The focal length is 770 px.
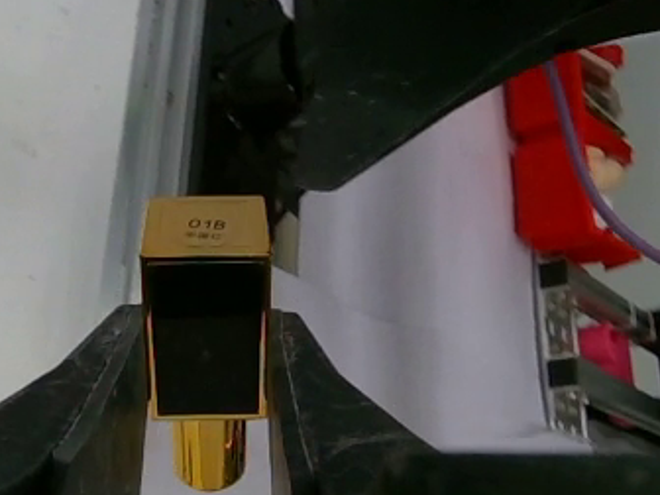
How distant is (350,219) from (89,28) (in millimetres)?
256

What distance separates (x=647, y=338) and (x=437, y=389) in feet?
1.618

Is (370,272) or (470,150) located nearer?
(370,272)

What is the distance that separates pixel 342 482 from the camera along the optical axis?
6.4 centimetres

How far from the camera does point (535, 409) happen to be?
785 mm

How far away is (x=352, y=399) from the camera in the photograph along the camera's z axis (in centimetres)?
9.9

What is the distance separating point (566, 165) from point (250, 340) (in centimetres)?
73.9

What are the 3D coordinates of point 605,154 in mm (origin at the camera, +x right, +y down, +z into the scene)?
(289, -99, 853)

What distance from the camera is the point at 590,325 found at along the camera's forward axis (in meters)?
0.918

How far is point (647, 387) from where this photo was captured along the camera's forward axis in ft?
3.413

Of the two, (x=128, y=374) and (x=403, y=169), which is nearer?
(x=128, y=374)

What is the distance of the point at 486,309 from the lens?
2.457ft

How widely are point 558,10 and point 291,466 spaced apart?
0.571ft

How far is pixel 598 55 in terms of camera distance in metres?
0.915

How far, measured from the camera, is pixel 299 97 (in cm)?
47.0

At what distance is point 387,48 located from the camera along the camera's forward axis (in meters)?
0.221

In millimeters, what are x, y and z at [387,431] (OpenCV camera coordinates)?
(6, 21, 90)

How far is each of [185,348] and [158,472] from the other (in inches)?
11.36

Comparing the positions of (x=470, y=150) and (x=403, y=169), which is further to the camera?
(x=470, y=150)

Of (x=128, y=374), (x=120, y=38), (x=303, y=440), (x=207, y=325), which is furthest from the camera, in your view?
(x=120, y=38)

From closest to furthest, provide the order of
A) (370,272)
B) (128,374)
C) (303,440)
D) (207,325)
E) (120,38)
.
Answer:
(303,440) < (128,374) < (207,325) < (120,38) < (370,272)

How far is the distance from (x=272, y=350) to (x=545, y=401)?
0.734m

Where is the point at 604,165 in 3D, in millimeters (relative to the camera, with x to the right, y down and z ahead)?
(284, -85, 844)
